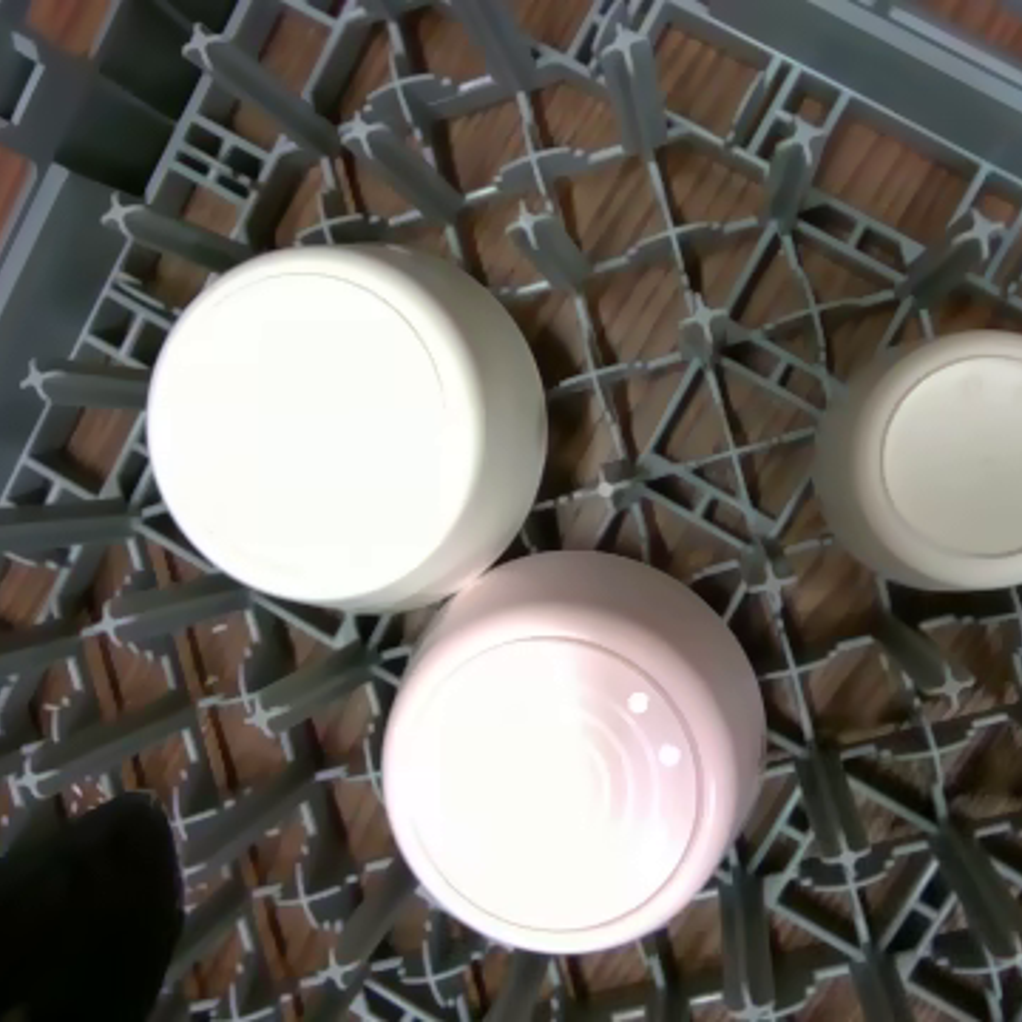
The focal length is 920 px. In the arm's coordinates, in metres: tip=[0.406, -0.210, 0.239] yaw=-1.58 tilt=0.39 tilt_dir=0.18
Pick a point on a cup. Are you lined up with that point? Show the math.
Cup: pixel (347, 398)
Spot straight below the gripper: (664, 596)
Gap right in the image ≈ -0.085 m
Gap up in the image ≈ 0.057 m
Image right, in the arm's axes = (cos(yaw), sin(yaw)) = (cos(-1.58), sin(-1.58)) = (-0.009, -1.000)
Image up, in the arm's axes = (-sin(yaw), cos(yaw)) = (1.000, -0.009)
Move = gap right × image right + gap up × image up = -0.085 × (-0.009, -1.000) + 0.057 × (1.000, -0.009) = (0.058, 0.084) m
New position = tip + move = (0.406, -0.210) + (0.058, 0.084) = (0.464, -0.126) m
Length of the move = √(0.058² + 0.084²) = 0.102 m
Lined up (within 0.02 m)? 0.102 ≥ 0.02, so no
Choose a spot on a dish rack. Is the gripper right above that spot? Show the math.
Dish rack: pixel (302, 114)
Spot straight below the gripper: (664, 596)
Gap right in the image ≈ -0.123 m
Gap up in the image ≈ 0.157 m
Image right, in the arm's axes = (cos(yaw), sin(yaw)) = (cos(-1.58), sin(-1.58)) = (-0.009, -1.000)
Image up, in the arm's axes = (-sin(yaw), cos(yaw)) = (1.000, -0.009)
Move = gap right × image right + gap up × image up = -0.123 × (-0.009, -1.000) + 0.157 × (1.000, -0.009) = (0.158, 0.122) m
New position = tip + move = (0.406, -0.210) + (0.158, 0.122) = (0.564, -0.088) m
Length of the move = √(0.158² + 0.122²) = 0.200 m
Lined up (within 0.02 m)? 0.200 ≥ 0.02, so no
